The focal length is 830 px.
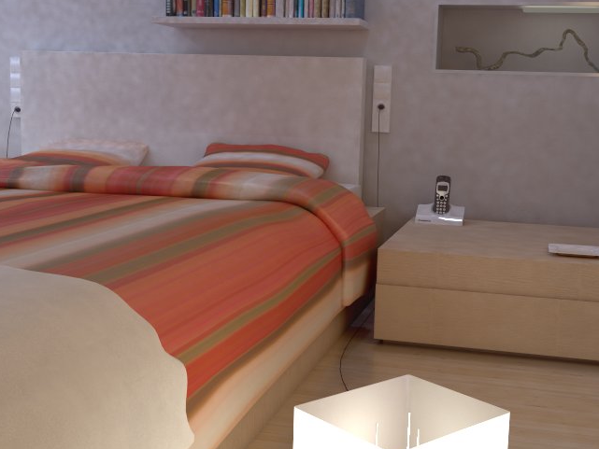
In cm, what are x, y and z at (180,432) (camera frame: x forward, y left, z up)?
(137, 19, -34)

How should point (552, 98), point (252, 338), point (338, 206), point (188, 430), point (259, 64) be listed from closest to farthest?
1. point (188, 430)
2. point (252, 338)
3. point (338, 206)
4. point (552, 98)
5. point (259, 64)

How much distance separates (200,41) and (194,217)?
183cm

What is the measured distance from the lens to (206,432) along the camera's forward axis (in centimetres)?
148

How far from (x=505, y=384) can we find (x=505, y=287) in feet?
1.16

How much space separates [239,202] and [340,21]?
113 centimetres

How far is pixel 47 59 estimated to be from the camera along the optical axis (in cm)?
391

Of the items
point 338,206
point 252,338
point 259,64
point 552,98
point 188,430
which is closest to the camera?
point 188,430

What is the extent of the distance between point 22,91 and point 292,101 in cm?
132

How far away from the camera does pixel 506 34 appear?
12.2 ft

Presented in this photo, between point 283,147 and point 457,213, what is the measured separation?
80 cm

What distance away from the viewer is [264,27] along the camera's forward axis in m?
3.64

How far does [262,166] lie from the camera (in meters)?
3.33

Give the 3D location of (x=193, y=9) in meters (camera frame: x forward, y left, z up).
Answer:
(3.60, 0.45, 0.93)

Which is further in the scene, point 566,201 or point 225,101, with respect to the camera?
point 225,101

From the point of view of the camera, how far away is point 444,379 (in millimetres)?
2443

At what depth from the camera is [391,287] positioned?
2.73 m

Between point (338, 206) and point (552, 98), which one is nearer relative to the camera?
point (338, 206)

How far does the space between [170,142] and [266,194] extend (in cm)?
129

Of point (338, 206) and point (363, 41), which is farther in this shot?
point (363, 41)

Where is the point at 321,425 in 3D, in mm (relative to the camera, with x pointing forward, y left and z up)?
(1252, -34, -303)

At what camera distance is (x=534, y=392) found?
234cm
